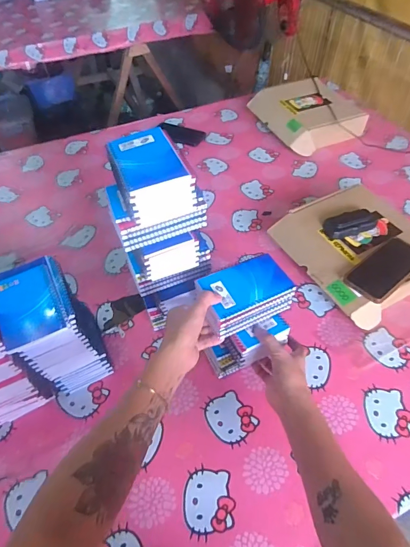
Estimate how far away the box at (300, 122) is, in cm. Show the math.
Endpoints: (247, 104), (368, 119)
Real size ≈ 37.1 cm
Size in the image = √((368 − 247)² + (119 − 104)²) = 122 px
Focal length ≈ 380 px
Depth = focal length × real size ÷ size in the image = 380 × 37.1 ÷ 122 = 115.6 cm
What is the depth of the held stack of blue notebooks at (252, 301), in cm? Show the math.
Endpoints: (206, 320), (294, 284)
Real size ≈ 15.2 cm
Size in the image = √((294 − 206)² + (320 − 284)²) = 95 px
Depth = focal length × real size ÷ size in the image = 380 × 15.2 ÷ 95 = 60.8 cm
